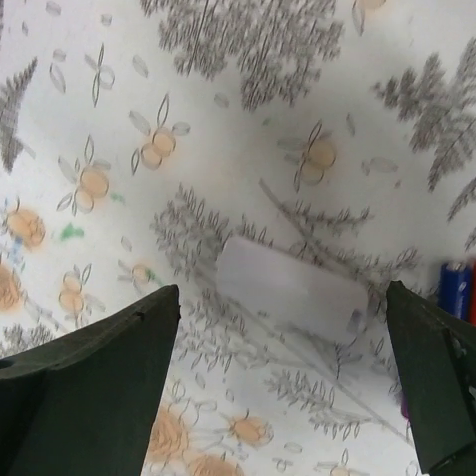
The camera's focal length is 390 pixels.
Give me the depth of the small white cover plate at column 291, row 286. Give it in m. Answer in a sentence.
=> The range from the camera to the small white cover plate at column 291, row 286 is 0.159m.
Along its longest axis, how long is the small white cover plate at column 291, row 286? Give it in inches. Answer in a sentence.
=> Measured end to end, the small white cover plate at column 291, row 286 is approximately 2.6in.
